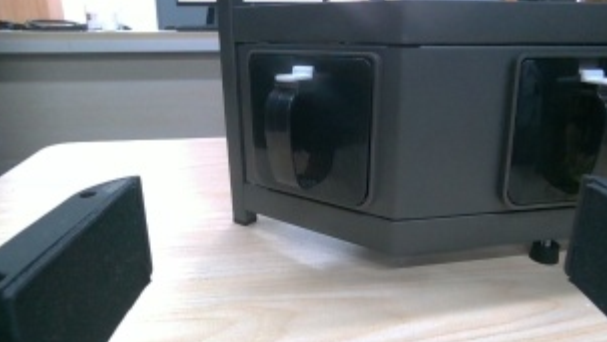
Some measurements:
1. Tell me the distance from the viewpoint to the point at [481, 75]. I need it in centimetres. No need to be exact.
~21 cm
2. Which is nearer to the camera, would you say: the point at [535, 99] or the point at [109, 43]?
the point at [535, 99]
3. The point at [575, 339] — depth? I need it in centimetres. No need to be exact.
~20 cm
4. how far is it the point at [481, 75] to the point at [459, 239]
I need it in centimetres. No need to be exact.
~9 cm
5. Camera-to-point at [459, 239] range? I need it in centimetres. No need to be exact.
~24 cm
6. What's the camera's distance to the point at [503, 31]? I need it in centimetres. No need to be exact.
~21 cm
